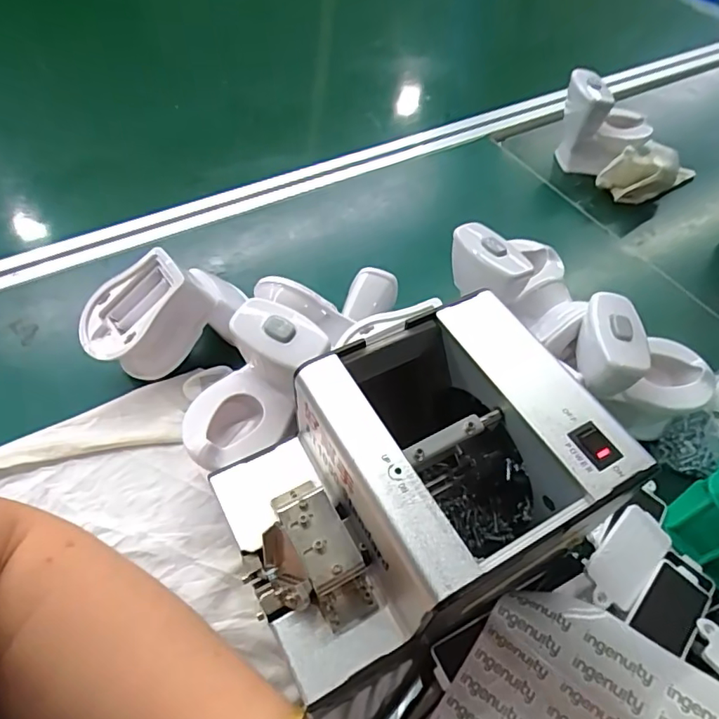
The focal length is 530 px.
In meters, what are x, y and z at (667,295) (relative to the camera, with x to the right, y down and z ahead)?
(0.356, -0.074, 0.617)

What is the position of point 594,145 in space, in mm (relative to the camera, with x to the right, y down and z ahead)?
(264, -240, 599)

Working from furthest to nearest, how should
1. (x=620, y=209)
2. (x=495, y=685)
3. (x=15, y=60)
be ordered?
1. (x=15, y=60)
2. (x=620, y=209)
3. (x=495, y=685)

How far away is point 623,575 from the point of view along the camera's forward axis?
1.034 ft

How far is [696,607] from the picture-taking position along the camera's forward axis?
1.013 feet

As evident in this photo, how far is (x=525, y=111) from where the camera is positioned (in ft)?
2.243

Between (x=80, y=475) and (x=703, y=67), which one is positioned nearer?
(x=80, y=475)

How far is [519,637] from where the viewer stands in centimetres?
29.2

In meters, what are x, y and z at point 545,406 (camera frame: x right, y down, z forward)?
(0.090, 0.023, 0.258)

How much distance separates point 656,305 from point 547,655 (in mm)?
476

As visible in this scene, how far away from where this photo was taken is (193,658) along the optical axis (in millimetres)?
234

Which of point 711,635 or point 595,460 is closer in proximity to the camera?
point 595,460

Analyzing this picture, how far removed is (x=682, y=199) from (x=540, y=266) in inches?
34.82

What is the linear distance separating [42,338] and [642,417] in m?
0.490

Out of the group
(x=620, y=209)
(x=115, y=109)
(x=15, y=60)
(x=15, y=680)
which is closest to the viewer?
(x=15, y=680)

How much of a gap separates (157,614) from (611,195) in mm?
588

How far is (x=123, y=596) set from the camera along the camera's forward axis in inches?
9.55

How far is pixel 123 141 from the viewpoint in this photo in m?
1.142

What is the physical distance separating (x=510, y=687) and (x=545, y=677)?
0.065 ft

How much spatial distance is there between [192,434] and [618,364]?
0.276 meters

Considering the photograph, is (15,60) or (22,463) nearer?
(22,463)

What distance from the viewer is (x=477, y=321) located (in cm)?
28.8

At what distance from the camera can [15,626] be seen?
22.1 cm
